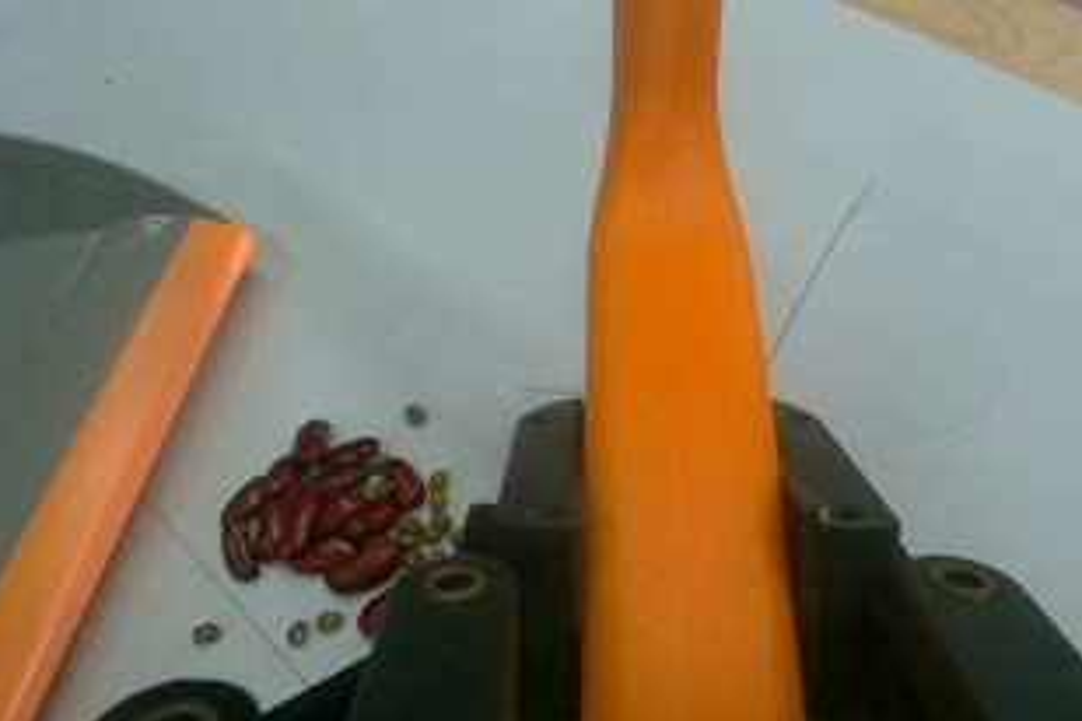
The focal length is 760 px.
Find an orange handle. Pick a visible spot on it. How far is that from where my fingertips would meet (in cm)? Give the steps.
Where the fingertips would meet: pixel (654, 463), depth: about 11.2 cm
Orange handle: pixel (691, 708), depth: about 7.3 cm
Forward = object depth - fingertip depth = 7.3 - 11.2 = -3.9 cm
Right of the fingertips: about 0.1 cm
Down from the fingertips: about 2.1 cm
Total distance = sqrt(forward^2 + right^2 + down^2) = sqrt((-3.9)^2 + 0.1^2 + 2.1^2) = 4.4 cm
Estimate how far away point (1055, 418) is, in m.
0.194
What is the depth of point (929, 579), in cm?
7.2
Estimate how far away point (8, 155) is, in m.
0.220
